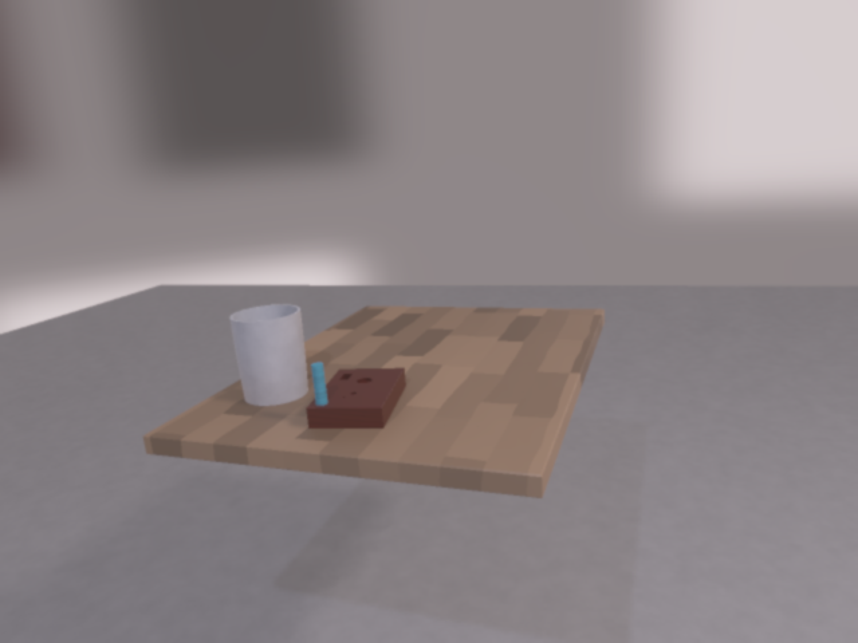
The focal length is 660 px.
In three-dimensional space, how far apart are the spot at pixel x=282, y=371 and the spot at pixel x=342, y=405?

14.5 centimeters

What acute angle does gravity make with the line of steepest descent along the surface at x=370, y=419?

0°

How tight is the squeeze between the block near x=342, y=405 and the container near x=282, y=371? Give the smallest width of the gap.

4.8 centimeters

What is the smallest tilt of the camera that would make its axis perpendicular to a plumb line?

15°

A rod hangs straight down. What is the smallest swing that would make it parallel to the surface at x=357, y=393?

90°

